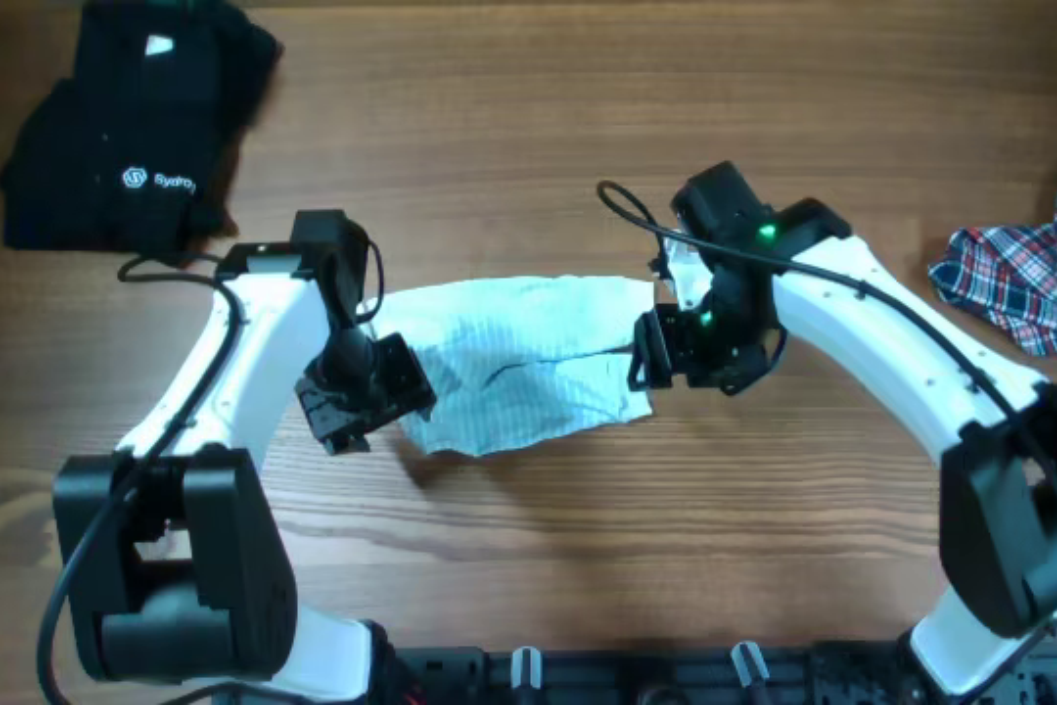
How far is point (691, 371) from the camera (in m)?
0.739
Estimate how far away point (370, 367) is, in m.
0.729
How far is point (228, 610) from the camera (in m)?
0.445
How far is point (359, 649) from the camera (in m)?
0.666
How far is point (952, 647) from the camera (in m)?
0.620
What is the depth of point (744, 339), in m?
0.717
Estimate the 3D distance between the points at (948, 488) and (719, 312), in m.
0.286
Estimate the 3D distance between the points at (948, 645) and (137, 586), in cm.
51.3
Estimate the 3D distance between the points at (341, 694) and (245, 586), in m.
0.246
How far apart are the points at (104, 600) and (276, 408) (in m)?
0.141
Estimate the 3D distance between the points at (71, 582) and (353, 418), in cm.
32.7
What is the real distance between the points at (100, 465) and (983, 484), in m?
0.433
